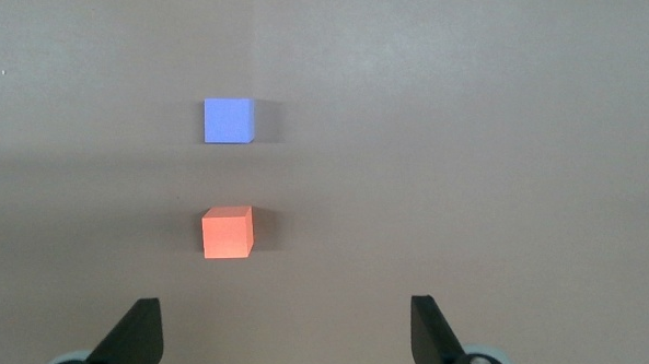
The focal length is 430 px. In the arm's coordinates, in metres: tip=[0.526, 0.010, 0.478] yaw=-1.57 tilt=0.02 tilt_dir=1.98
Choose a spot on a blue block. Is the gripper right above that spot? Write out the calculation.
Blue block: at (228, 115)
Going straight down, the gripper lands at: (311, 150)
Gap right in the picture ≈ -0.110 m
Gap up in the picture ≈ 0.056 m
Picture right, in the arm's axes = (cos(yaw), sin(yaw)) = (cos(-1.57), sin(-1.57)) = (0.001, -1.000)
Picture up, in the arm's axes = (-sin(yaw), cos(yaw)) = (1.000, 0.001)
Move = gap right × picture right + gap up × picture up = -0.110 × (0.001, -1.000) + 0.056 × (1.000, 0.001) = (0.056, 0.110) m
Goal = tip + move = (0.526, 0.010) + (0.056, 0.110) = (0.582, 0.120) m
Length of the move = √(0.056² + 0.110²) = 0.123 m
Lined up (within 0.02 m)? 0.123 ≥ 0.02, so no
